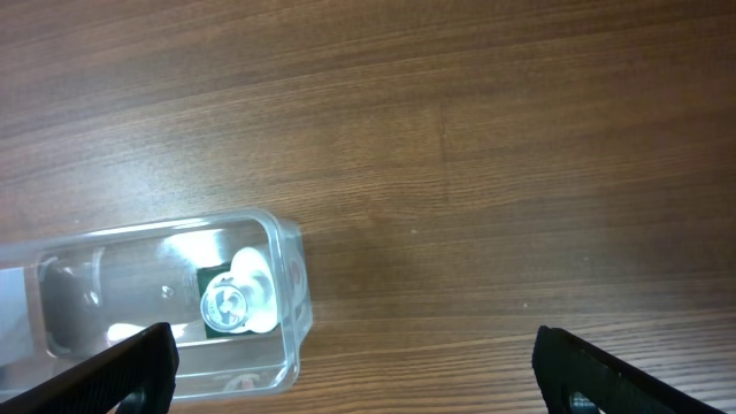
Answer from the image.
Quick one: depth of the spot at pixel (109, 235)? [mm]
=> Around 379 mm.
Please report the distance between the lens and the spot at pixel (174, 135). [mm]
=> Its depth is about 372 mm.
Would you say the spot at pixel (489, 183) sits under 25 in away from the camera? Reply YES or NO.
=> YES
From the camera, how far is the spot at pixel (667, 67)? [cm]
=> About 32.2 cm.
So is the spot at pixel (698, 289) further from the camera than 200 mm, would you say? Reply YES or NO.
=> YES
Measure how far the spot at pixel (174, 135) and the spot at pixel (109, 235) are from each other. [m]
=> Straight line: 0.123 m.
